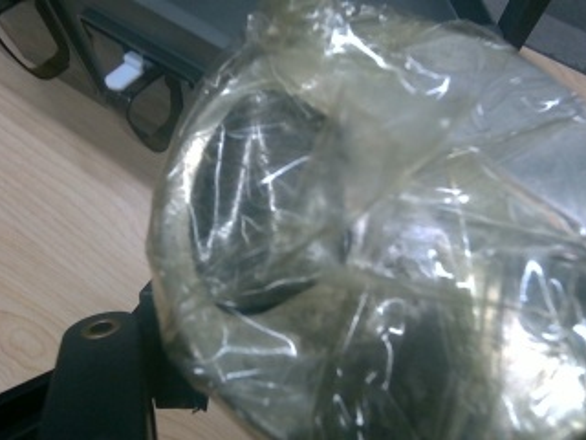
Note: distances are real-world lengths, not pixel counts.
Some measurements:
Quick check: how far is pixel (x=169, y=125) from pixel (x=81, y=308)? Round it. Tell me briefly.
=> Somewhere around 5 inches.
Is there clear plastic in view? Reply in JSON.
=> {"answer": "yes"}
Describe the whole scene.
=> Crinkled, slightly yellowish clear plastic fills much of the view and reflects bright light. Behind it is a light surface with wood grain. Dark parts appear at the lower left and along the top, where there is also a small white piece.
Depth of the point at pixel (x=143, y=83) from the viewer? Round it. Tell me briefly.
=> Depth: 8 inches.
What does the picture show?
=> A close-up of an object wrapped in shiny, crinkled clear plastic above a light wood-look surface, with dark parts around it.
